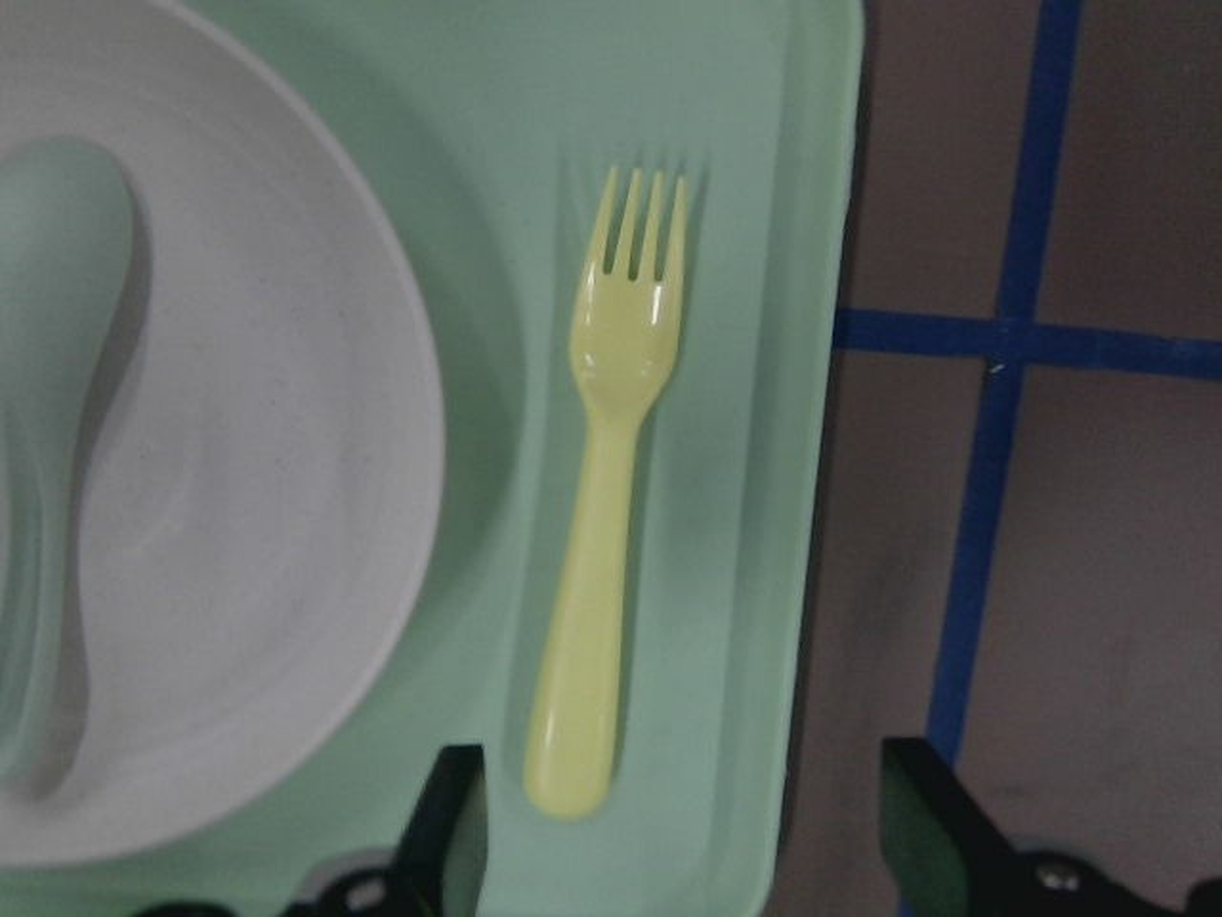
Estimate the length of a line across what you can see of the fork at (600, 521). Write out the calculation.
Real span ≈ 14.5 cm
Endpoints: (561, 818), (638, 233)
Span in the image = √((638 − 561)² + (818 − 233)²) = 590 px
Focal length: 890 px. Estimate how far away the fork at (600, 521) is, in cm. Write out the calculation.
Distance from the camera = focal length × real span ÷ span in the image = 890 × 14.5 ÷ 590 = 21.9 cm
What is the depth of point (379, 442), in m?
0.211
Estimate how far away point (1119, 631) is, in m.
0.227
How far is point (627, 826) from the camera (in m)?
0.228
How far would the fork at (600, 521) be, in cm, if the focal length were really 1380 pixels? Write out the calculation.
Distance from the camera = focal length × real span ÷ span in the image = 1380 × 14.5 ÷ 590 = 33.9 cm
